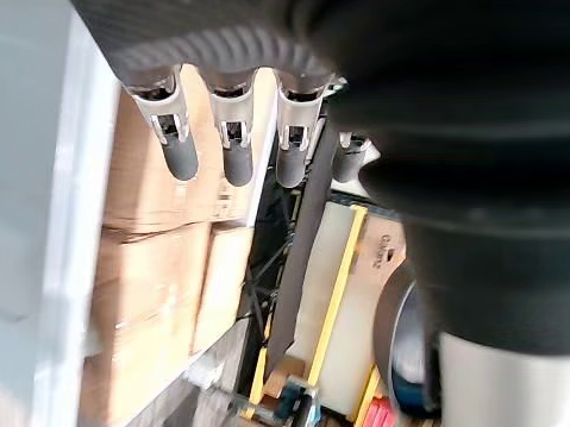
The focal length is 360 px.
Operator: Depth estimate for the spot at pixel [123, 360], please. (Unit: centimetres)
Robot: About 36.5cm.
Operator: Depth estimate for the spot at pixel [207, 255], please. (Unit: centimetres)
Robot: About 54.6cm.
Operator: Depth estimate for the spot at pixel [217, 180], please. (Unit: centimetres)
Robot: About 53.5cm.
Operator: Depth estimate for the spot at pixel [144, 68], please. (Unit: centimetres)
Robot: About 9.3cm.
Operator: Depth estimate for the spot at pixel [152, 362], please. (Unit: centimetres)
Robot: About 43.2cm.
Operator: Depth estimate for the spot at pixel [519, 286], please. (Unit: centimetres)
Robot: About 6.0cm.
